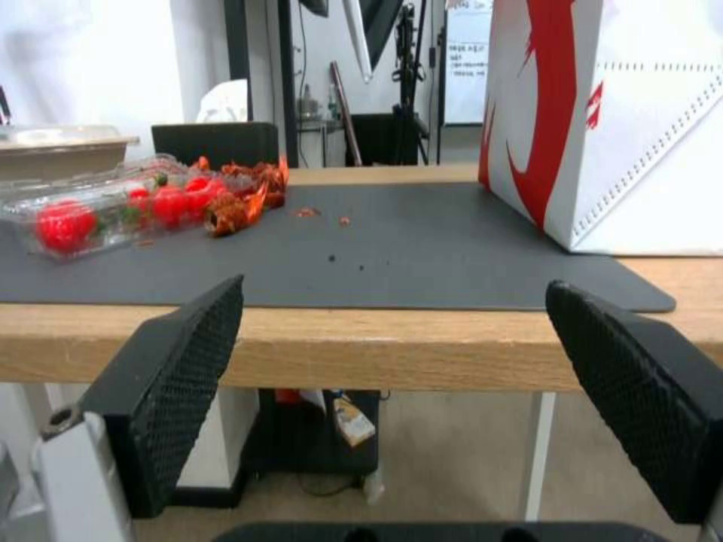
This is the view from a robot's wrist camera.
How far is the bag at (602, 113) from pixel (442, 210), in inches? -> 7.3 inches
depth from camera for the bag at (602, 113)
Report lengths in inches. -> 9.7 inches
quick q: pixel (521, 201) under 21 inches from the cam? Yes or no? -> Yes
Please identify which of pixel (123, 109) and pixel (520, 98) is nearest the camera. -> Pixel (520, 98)
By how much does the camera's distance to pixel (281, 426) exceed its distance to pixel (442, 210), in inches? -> 32.9 inches
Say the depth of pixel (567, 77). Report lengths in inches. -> 10.5 inches
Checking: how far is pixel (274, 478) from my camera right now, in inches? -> 45.6 inches
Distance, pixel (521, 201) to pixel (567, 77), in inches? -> 4.1 inches
